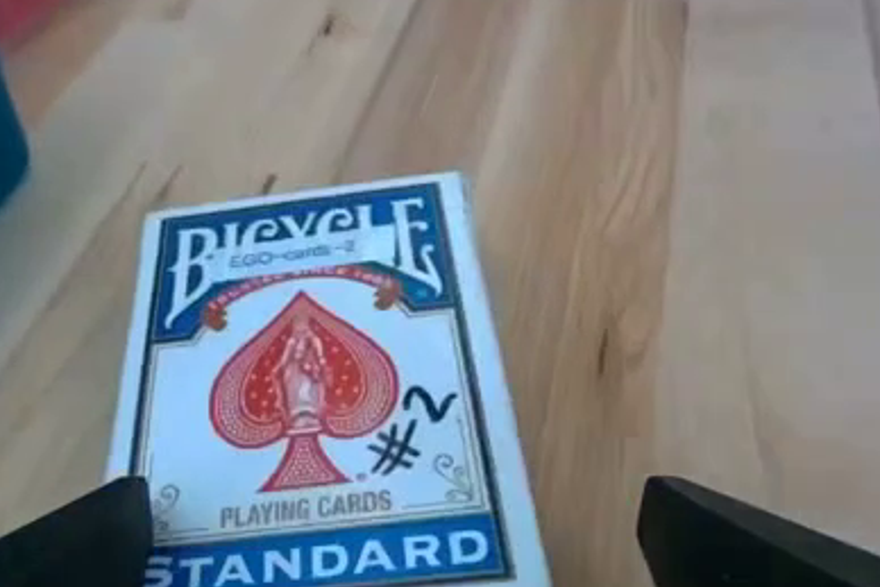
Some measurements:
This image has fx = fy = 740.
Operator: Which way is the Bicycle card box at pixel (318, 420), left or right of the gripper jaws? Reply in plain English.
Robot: My answer: left.
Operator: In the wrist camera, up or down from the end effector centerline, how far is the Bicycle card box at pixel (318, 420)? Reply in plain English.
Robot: Around 1.0 centimetres up, I think.
